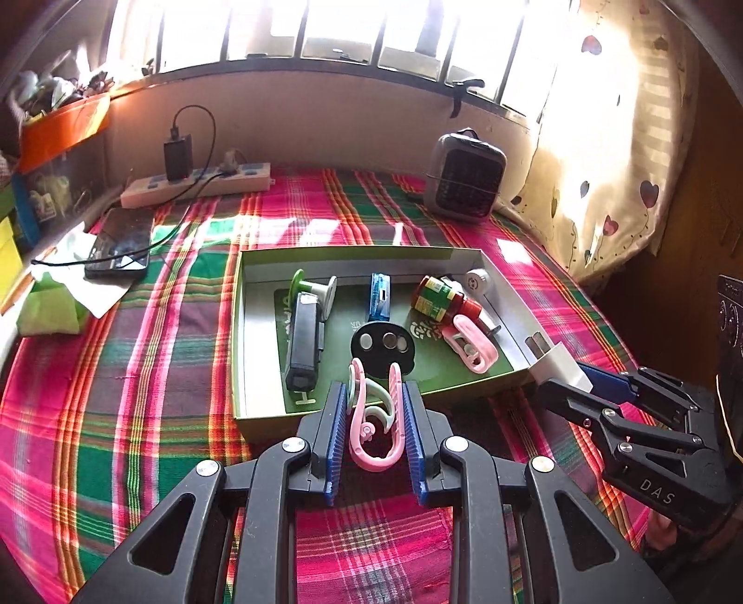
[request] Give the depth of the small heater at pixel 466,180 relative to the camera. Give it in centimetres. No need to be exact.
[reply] Looks like 38 centimetres.
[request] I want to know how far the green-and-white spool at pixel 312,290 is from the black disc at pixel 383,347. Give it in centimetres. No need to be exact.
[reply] approx 7 centimetres
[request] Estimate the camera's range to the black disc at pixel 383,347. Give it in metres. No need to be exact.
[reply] Estimated at 0.20 metres.
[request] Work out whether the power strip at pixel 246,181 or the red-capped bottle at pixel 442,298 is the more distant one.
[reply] I think the power strip.
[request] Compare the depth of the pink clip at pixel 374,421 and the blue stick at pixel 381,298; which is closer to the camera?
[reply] The pink clip is nearer the lens.
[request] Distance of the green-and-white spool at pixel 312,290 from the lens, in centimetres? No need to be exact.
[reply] Looks like 21 centimetres.
